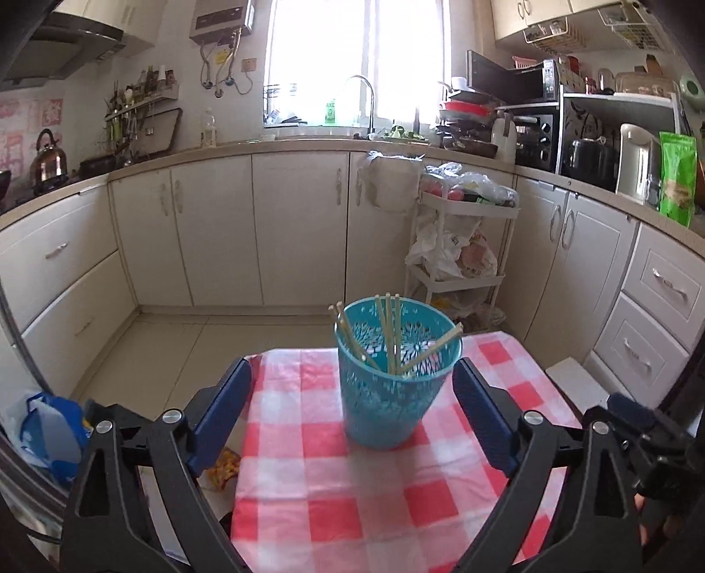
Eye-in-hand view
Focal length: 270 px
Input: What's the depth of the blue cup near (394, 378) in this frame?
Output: 21.1 centimetres
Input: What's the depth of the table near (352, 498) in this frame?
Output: 23.5 centimetres
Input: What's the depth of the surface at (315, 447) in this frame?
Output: 29.4 centimetres
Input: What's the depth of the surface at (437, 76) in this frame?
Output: 124.2 centimetres
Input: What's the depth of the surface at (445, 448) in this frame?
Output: 29.3 centimetres
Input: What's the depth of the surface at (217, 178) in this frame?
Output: 90.4 centimetres
